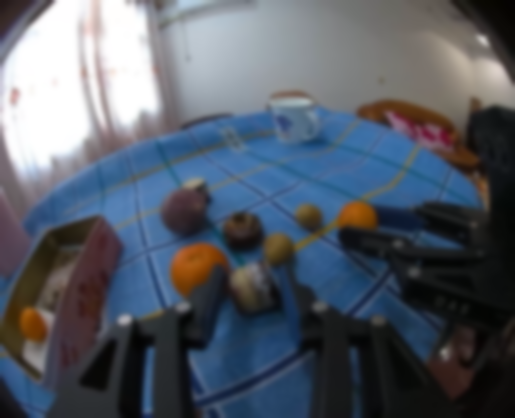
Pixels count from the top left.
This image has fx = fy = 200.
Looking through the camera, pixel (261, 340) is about 11.2 centimetres away.
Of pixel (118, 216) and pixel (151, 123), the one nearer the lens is pixel (118, 216).
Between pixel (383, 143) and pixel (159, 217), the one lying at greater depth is pixel (383, 143).
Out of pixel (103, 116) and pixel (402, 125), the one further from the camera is pixel (402, 125).
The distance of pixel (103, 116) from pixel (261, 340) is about 164.7 centimetres.
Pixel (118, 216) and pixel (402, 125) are 247.2 centimetres apart.
